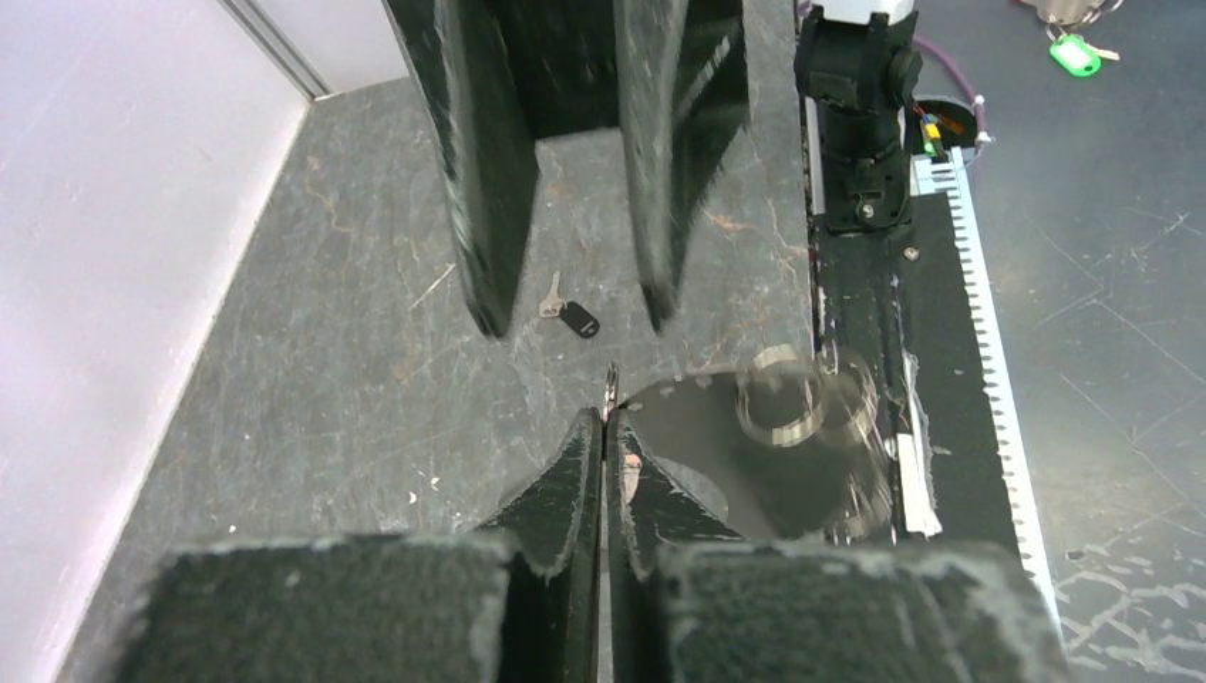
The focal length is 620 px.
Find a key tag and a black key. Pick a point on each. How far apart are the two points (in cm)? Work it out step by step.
Key tag: pixel (1074, 53), depth: about 54.3 cm
Black key: pixel (575, 316), depth: about 58.3 cm
Gap across the image: about 50.5 cm
Depth gap = 58.3 - 54.3 = 4.0 cm
Distance = sqrt(gap across the image^2 + depth gap^2) = sqrt(50.5^2 + 4.0^2) = 50.7 cm
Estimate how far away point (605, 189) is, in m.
0.652
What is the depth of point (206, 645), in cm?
3.0
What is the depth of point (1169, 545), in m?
0.369
